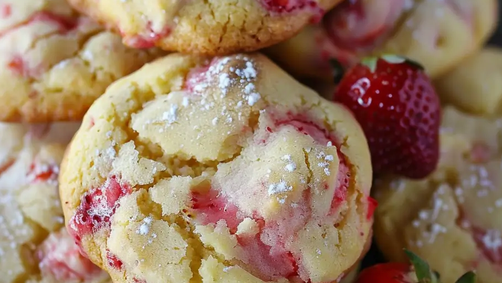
The estimated depth of the strawberry cookie @ 218,193 from the camera is 220 millimeters.
From where the picture was taken, the point at 281,271 is about 216 millimeters away.
The image puts the point at 374,84 at a depth of 241 millimeters.
